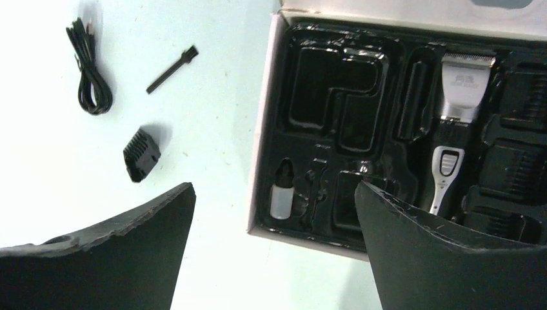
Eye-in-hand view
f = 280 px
Question: Am I right that the surface at [93, 148] is closer to the camera than the surface at [367, 202], or not? Yes or no?
Answer: no

Question: Okay, the surface at [311, 37] versus the surface at [211, 206]: which one's closer to the camera? Reply in plain English.
Answer: The surface at [311, 37] and the surface at [211, 206] differ in depth, and the closer of them is the surface at [311, 37].

Question: Work out how far the surface at [89, 25] is from the camera's viewpoint. In cm, please. Reply in plain English.
Answer: From the lens, the surface at [89, 25] is about 33.5 cm away.

Question: In this picture, how far from the camera is the surface at [442, 196], in cm? Reply in plain English.
Answer: Looking through the camera, the surface at [442, 196] is about 24.4 cm away.

Question: What is the distance between the surface at [442, 196] and the surface at [384, 168], measured point to point, in cm? Reply in plain English.
Answer: Measured in 3D, the distance from the surface at [442, 196] to the surface at [384, 168] is 5.5 cm.

Question: How much is the distance from the surface at [211, 206] to the surface at [311, 37], in cm? Reply in plain English.
Answer: The real-world distance between the surface at [211, 206] and the surface at [311, 37] is approximately 22.3 cm.

Question: Any idea how far the surface at [367, 202] is from the surface at [89, 25], in cm? Reply in plain English.
Answer: The segment joining the surface at [367, 202] and the surface at [89, 25] has a length of 38.4 cm.

Question: Tell me the distance from the viewpoint to the surface at [384, 168]. In cm, please. Reply in plain English.
Answer: The range from the camera to the surface at [384, 168] is 25.0 cm.

